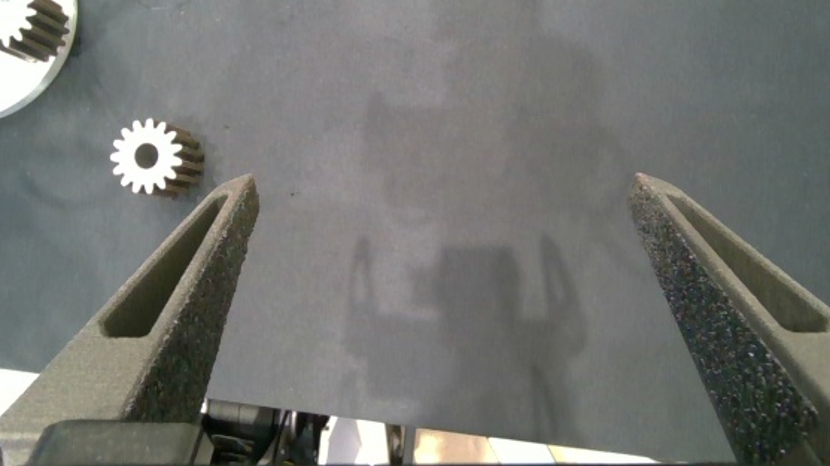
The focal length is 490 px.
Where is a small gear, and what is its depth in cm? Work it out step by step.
Position in the image: (158, 157)
Opposite edges: (155, 192), (158, 122)
Size in the image = √((158 - 155)² + (192 - 122)²) = 70 px
Real size ≈ 3.9 cm
Depth = focal length × real size / size in the image = 490 × 3.9 / 70 = 27.3 cm
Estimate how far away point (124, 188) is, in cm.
29.3
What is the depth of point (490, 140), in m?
0.271
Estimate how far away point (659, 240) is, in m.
0.111
